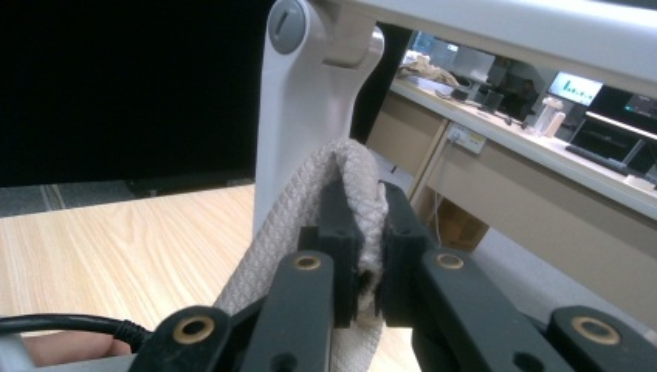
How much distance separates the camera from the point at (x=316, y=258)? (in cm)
7.1 centimeters
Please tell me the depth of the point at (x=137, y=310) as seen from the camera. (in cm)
31.7 centimeters
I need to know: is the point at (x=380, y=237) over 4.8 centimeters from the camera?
yes
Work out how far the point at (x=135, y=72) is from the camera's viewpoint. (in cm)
110.6 centimeters
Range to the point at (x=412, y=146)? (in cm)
175.5 centimeters
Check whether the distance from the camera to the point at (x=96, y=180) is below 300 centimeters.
yes
